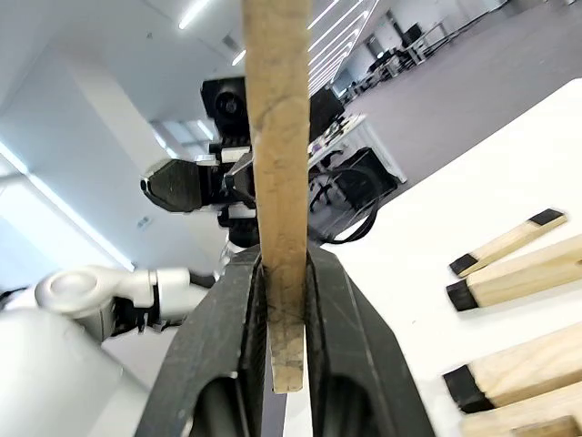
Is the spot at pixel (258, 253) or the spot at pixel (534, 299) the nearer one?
the spot at pixel (258, 253)
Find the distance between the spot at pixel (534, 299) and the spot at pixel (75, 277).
approximately 0.455 meters
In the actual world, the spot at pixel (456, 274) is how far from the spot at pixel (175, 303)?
approximately 0.349 meters
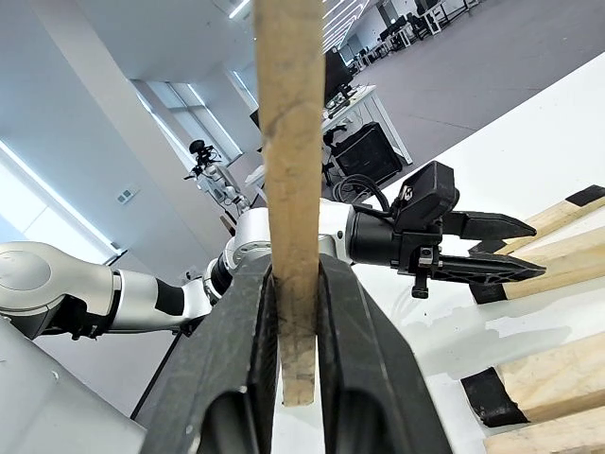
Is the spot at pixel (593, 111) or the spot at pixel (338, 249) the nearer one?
the spot at pixel (338, 249)
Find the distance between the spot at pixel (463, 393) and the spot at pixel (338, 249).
approximately 0.155 meters
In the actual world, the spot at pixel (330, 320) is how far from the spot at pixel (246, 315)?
approximately 0.019 meters
